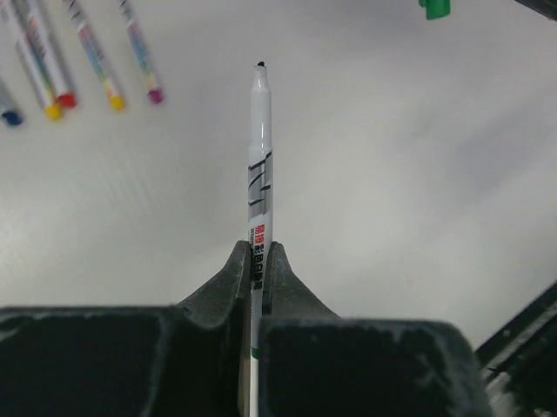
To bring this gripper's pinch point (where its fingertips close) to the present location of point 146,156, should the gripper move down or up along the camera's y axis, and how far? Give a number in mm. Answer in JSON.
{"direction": "up", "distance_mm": 61}

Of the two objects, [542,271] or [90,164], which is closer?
[90,164]

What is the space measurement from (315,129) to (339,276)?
0.440 feet

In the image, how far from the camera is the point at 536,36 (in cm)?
42.5

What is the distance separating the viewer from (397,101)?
34.3 centimetres

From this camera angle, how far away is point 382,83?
34.0 cm

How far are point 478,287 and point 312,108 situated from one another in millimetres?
245

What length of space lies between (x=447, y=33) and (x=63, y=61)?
0.38 m

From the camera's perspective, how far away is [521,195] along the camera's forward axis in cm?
37.8

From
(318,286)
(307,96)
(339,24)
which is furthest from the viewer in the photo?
(339,24)

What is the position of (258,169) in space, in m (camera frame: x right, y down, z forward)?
(-0.007, -0.016, 0.133)

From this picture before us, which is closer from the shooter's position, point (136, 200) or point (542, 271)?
point (136, 200)

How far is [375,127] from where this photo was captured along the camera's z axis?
330mm

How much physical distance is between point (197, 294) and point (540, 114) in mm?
485

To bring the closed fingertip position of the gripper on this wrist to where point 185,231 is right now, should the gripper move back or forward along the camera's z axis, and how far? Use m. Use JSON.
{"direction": "forward", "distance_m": 0.114}

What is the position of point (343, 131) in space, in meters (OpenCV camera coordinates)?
(0.062, -0.074, 0.319)

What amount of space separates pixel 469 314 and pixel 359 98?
0.783 feet

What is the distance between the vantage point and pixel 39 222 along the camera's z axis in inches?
9.23

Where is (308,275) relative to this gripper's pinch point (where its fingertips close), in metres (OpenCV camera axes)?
(0.025, 0.036, 0.139)

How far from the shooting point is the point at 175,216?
26.2 centimetres

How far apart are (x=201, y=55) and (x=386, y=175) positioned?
19.9 centimetres

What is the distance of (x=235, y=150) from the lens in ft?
0.93

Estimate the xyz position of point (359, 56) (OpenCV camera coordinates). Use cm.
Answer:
(8.2, -15.3, 33.7)

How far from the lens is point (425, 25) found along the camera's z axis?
0.37m

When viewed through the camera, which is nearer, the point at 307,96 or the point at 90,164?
the point at 90,164

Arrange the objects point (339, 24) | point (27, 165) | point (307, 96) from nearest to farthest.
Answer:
1. point (27, 165)
2. point (307, 96)
3. point (339, 24)

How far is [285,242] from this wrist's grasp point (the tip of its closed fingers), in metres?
0.14
